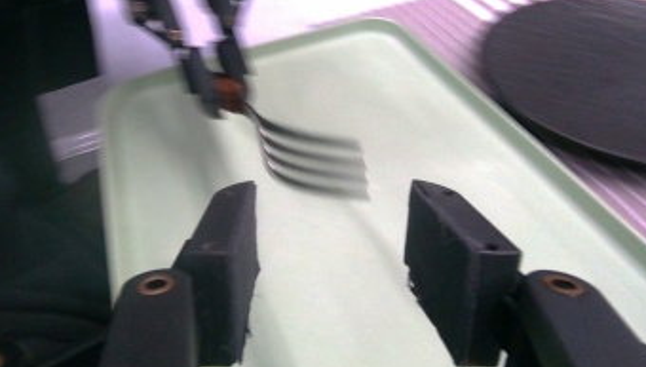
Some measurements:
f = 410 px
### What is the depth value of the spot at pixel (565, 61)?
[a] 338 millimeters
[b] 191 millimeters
[a]

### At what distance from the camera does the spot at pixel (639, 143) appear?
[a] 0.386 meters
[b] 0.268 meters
[b]

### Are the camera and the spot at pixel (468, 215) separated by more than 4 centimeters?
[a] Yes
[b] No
[a]

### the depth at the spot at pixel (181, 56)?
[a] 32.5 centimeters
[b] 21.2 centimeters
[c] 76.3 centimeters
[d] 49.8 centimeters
[b]

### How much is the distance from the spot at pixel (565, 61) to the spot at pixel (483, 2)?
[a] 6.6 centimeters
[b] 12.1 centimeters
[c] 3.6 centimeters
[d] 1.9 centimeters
[b]

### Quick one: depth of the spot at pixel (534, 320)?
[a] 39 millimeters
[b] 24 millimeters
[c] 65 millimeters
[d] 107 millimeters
[c]

